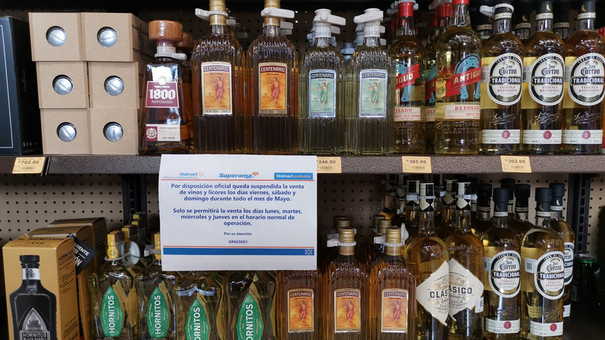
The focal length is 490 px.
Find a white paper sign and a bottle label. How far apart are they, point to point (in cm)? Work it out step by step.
White paper sign: at (239, 212), depth: about 87.3 cm
Bottle label: at (436, 293), depth: about 91.3 cm
Gap in the image plane: about 39.7 cm
Depth gap = 91.3 - 87.3 = 4.0 cm
Total distance = sqrt(gap in the image plane^2 + depth gap^2) = sqrt(39.7^2 + 4.0^2) = 39.9 cm
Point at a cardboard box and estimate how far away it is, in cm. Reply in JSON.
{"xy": [115, 37], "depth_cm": 87.5}
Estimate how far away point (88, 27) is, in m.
0.868
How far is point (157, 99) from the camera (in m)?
0.873
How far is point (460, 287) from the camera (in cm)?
93.5
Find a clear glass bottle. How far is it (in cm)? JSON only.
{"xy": [322, 90], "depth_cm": 86.7}
